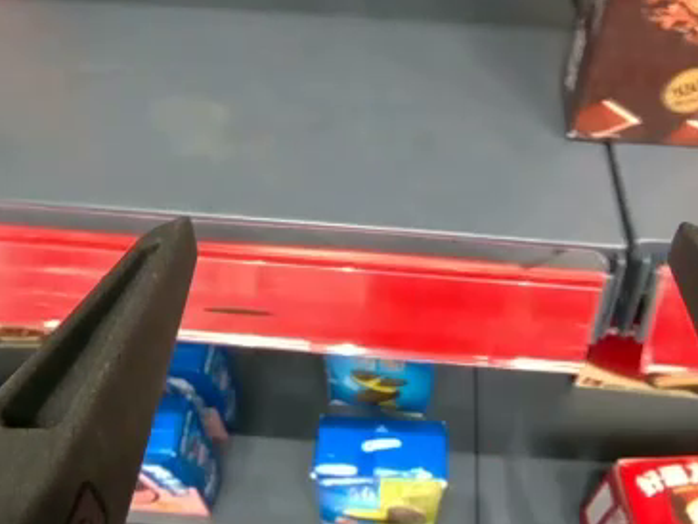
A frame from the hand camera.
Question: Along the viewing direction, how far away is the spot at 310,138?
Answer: Its depth is about 24.7 cm.

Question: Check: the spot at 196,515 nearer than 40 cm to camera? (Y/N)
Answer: N.

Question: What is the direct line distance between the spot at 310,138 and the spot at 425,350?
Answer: Roughly 9.3 cm in a straight line.

